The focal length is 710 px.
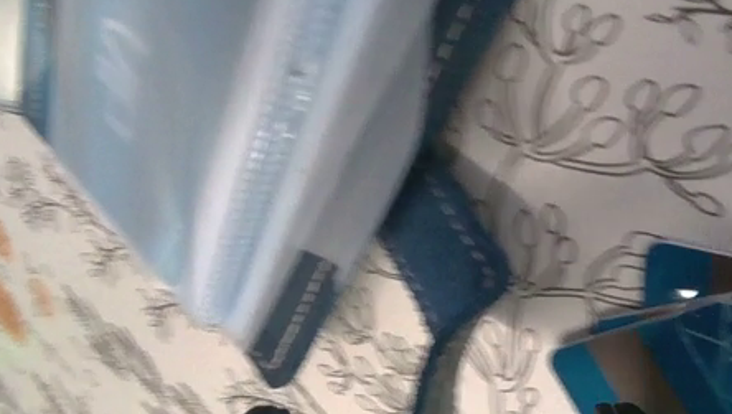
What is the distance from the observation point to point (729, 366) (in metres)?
0.084

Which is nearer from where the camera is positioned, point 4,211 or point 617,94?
point 617,94

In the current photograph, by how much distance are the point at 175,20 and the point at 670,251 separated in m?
0.076

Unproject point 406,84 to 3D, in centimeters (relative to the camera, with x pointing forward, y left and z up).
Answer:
(9.0, -0.5, 1.6)

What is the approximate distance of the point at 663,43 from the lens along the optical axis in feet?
0.250

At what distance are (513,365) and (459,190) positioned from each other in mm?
30

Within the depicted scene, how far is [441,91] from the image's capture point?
93mm

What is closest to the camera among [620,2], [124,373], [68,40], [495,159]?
[620,2]

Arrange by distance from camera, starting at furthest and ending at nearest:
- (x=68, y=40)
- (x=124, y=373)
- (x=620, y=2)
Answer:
(x=124, y=373)
(x=68, y=40)
(x=620, y=2)

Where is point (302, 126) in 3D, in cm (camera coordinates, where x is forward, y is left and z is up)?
(9.8, 0.8, 1.1)

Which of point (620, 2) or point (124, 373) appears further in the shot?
point (124, 373)

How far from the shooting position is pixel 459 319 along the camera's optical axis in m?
0.108

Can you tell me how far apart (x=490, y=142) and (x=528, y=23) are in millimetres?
18

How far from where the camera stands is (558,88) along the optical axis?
0.287 ft

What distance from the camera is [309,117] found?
9.7 cm

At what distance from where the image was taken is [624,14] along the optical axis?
0.078 metres

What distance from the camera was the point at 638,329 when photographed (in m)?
0.092

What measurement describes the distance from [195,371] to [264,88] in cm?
11.0

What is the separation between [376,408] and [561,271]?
5.8cm

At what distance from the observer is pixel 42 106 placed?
143mm

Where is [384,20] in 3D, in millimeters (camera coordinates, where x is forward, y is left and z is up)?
(85, -2, 22)

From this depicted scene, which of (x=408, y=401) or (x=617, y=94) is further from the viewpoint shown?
(x=408, y=401)
